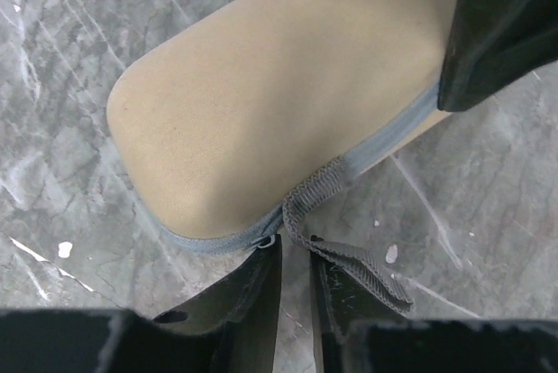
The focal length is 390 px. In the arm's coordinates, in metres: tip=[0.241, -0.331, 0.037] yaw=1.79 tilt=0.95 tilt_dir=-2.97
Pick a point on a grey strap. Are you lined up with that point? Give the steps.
Grey strap: at (321, 186)
Where the gripper would land if it went straight down: (294, 240)
Error right in the picture ≈ 0.007 m
Error up in the picture ≈ 0.019 m
Picture right, in the arm's axes = (cos(yaw), sin(yaw)) = (cos(1.79), sin(1.79)) = (-0.217, 0.976)
Picture up, in the arm's axes = (-sin(yaw), cos(yaw)) = (-0.976, -0.217)
Move = error right × picture right + error up × picture up = 0.007 × (-0.217, 0.976) + 0.019 × (-0.976, -0.217) = (-0.020, 0.003) m
New position = tip + move = (0.241, -0.331) + (-0.020, 0.003) = (0.221, -0.328) m
Length of the move = √((-0.020)² + 0.003²) = 0.02022 m
Lined up (within 0.02 m)? 0.02022 ≥ 0.02, so no
